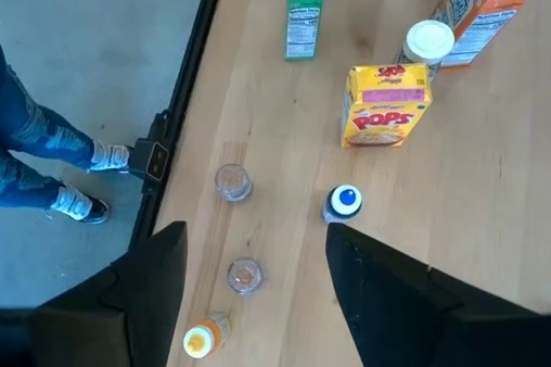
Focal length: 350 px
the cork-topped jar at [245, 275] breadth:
40 mm.
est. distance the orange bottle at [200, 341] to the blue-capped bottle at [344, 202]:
189 mm.
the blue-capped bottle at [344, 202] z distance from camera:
336 mm.
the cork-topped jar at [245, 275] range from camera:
376 mm.
